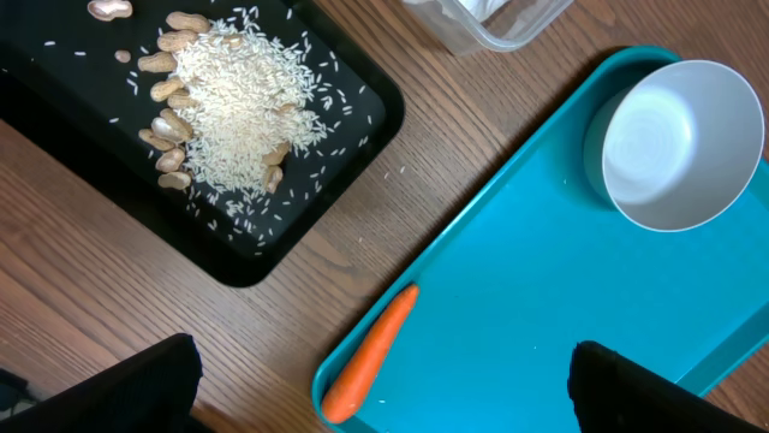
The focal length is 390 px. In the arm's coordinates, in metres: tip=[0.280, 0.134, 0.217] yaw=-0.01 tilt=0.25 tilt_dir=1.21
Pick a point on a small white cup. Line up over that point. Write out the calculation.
Small white cup: pixel (674, 138)
Going straight down, the gripper lands at: (359, 198)
Gap right in the picture ≈ 0.257 m
Gap up in the picture ≈ 0.052 m
Picture right, in the arm's axes = (cos(yaw), sin(yaw)) = (cos(-0.01), sin(-0.01)) = (1.000, -0.010)
Picture up, in the arm's axes = (-sin(yaw), cos(yaw)) = (0.010, 1.000)
Move = gap right · picture right + gap up · picture up = 0.257 · (1.000, -0.010) + 0.052 · (0.010, 1.000) = (0.258, 0.049) m
Goal = tip + move = (0.280, 0.134) + (0.258, 0.049) = (0.538, 0.183) m
Length of the move = √(0.258² + 0.049²) = 0.263 m
Lined up to begin with (within 0.02 m)? 0.263 ≥ 0.02, so no
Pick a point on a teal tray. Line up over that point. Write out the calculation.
Teal tray: pixel (541, 274)
Going straight down, the gripper lands at: (359, 198)
Gap right in the picture ≈ 0.160 m
Gap up in the picture ≈ -0.067 m
Picture right, in the arm's axes = (cos(yaw), sin(yaw)) = (cos(-0.01), sin(-0.01)) = (1.000, -0.010)
Picture up, in the arm's axes = (-sin(yaw), cos(yaw)) = (0.010, 1.000)
Move = gap right · picture right + gap up · picture up = 0.160 · (1.000, -0.010) + (-0.067) · (0.010, 1.000) = (0.159, -0.069) m
Goal = tip + move = (0.280, 0.134) + (0.159, -0.069) = (0.439, 0.065) m
Length of the move = √(0.159² + (-0.069)²) = 0.173 m
Lined up to begin with (within 0.02 m)? 0.173 ≥ 0.02, so no
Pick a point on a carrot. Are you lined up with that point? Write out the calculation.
Carrot: pixel (345, 396)
Going straight down, the gripper lands at: (359, 198)
Gap right in the picture ≈ -0.011 m
Gap up in the picture ≈ -0.161 m
Picture right, in the arm's axes = (cos(yaw), sin(yaw)) = (cos(-0.01), sin(-0.01)) = (1.000, -0.010)
Picture up, in the arm's axes = (-sin(yaw), cos(yaw)) = (0.010, 1.000)
Move = gap right · picture right + gap up · picture up = -0.011 · (1.000, -0.010) + (-0.161) · (0.010, 1.000) = (-0.013, -0.161) m
Goal = tip + move = (0.280, 0.134) + (-0.013, -0.161) = (0.267, -0.027) m
Length of the move = √((-0.013)² + (-0.161)²) = 0.162 m
Lined up (within 0.02 m)? 0.162 ≥ 0.02, so no
